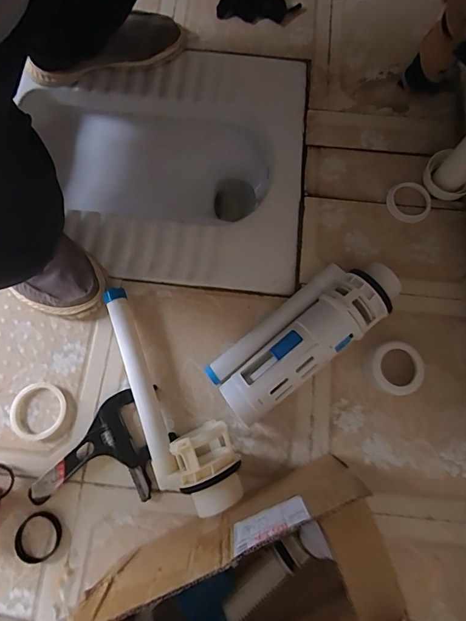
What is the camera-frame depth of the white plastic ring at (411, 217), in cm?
61.7
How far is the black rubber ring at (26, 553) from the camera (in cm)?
48.1
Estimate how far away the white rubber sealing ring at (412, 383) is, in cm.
53.1
